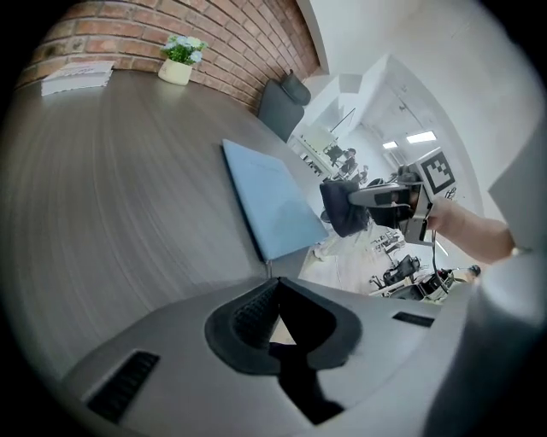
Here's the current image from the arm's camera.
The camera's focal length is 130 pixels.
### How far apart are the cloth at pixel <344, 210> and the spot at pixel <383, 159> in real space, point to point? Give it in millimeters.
My estimate is 5290 mm.

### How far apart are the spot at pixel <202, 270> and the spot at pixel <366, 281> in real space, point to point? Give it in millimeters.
My estimate is 3113 mm.

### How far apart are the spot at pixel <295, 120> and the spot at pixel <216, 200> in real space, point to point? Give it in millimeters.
My estimate is 1220 mm.

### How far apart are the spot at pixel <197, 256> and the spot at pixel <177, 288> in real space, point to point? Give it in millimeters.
My estimate is 29 mm.

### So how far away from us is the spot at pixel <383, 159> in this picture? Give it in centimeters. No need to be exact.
It's 350 cm away.

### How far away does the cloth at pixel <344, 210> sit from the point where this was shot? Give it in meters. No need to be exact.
That's 0.22 m.

